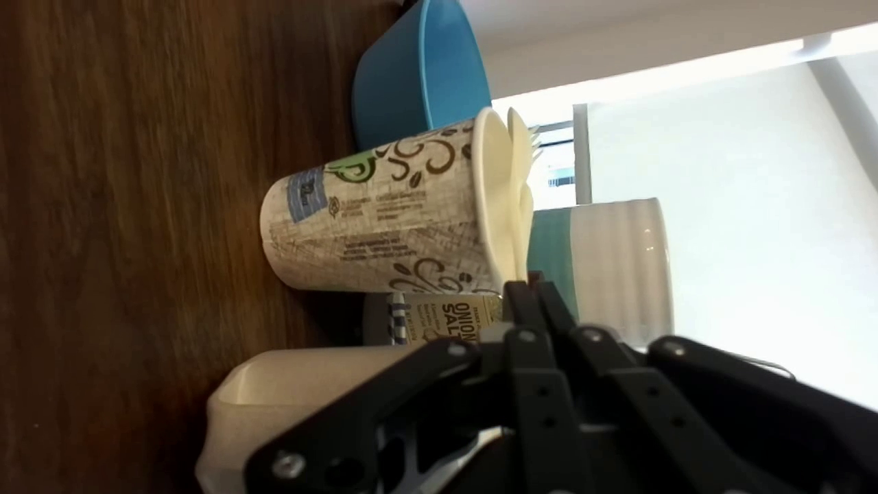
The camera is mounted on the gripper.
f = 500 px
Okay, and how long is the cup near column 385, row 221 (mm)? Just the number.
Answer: 123
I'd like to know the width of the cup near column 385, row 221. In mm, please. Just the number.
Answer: 72
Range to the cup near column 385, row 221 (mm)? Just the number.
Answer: 215
